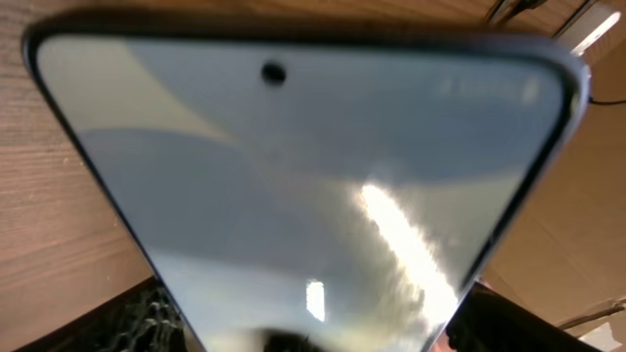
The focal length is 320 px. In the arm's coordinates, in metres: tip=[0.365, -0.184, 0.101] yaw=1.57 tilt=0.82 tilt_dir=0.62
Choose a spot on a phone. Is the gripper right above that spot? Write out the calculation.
Phone: pixel (318, 156)
Where the gripper would land: (310, 289)
Error right in the picture ~ 0.013 m
Error up in the picture ~ 0.040 m
Picture right, in the arm's axes = (cos(yaw), sin(yaw)) = (cos(1.57), sin(1.57)) = (0.001, 1.000)
Picture up, in the arm's axes = (-sin(yaw), cos(yaw)) = (-1.000, 0.001)
Move = error right * picture right + error up * picture up = 0.013 * (0.001, 1.000) + 0.040 * (-1.000, 0.001) = (-0.040, 0.013) m
Target = tip + move = (0.365, -0.184) + (-0.040, 0.013) = (0.325, -0.171) m
Length of the move = sqrt((-0.040)**2 + 0.013**2) = 0.042 m
Lined up (within 0.02 m)? 0.042 >= 0.02, so no
